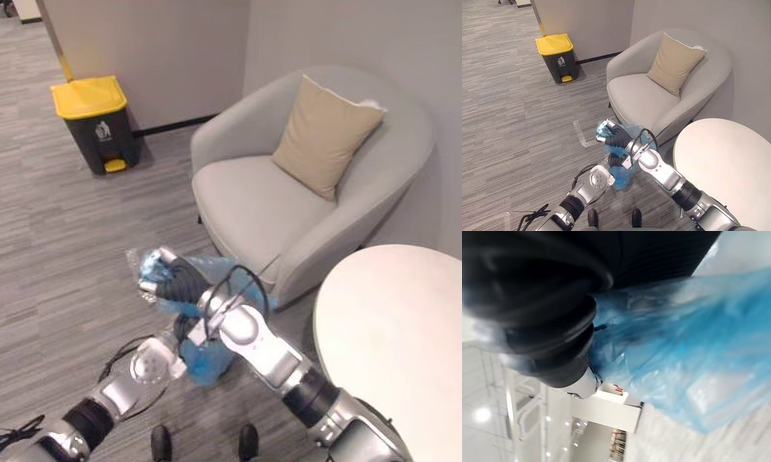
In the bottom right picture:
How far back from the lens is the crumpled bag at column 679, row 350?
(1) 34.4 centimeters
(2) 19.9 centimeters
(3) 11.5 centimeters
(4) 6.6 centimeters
3
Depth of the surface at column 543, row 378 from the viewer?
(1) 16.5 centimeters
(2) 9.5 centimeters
2
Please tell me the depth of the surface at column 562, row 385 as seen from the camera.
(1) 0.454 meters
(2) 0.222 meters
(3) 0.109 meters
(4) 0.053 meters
3
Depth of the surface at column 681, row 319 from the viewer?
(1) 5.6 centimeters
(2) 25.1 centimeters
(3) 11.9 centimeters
3
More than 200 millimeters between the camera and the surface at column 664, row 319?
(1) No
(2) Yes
1
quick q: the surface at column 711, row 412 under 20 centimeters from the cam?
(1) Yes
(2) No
1
